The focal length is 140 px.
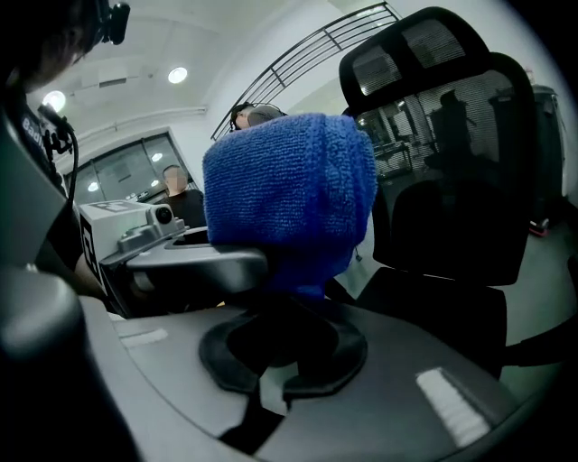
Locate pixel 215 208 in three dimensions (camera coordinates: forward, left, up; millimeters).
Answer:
(83, 48, 12)

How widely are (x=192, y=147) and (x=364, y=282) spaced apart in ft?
18.408

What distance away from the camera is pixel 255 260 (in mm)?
75

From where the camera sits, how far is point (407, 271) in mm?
350

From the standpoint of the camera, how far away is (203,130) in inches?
150.80

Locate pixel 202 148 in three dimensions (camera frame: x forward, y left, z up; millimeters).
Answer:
(3880, 2985, 2755)

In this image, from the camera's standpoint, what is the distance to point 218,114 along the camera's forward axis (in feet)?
11.248

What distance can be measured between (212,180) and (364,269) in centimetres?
130.0

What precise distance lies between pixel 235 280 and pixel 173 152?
566.9cm

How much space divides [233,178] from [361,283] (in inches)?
47.43

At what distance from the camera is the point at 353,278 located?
3.513 ft

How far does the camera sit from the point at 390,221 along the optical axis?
12.73 inches

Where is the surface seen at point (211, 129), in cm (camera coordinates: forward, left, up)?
(388.4, 276.4, 353.1)

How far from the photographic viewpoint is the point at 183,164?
12.048 feet

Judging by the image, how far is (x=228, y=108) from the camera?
3.161 m

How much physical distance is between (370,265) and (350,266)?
184 millimetres

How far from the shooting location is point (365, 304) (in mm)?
358
